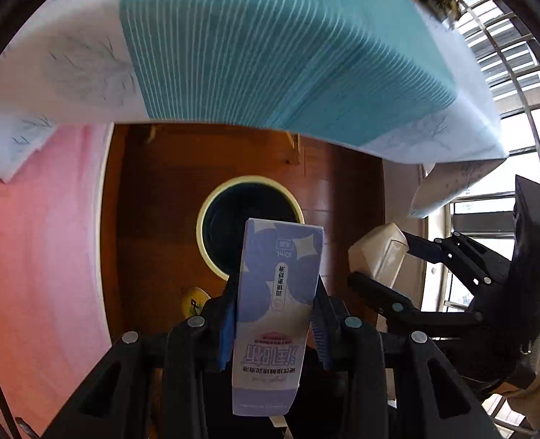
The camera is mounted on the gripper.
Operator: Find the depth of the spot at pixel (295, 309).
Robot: About 9.9 cm
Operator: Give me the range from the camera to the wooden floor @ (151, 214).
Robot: About 62.6 cm
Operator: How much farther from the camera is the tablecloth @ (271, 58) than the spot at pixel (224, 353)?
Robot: About 3.2 cm
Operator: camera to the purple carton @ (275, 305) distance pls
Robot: About 9.9 cm
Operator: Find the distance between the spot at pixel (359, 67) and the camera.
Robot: About 10.0 cm
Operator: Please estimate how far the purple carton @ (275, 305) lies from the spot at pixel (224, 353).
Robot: About 3.7 cm
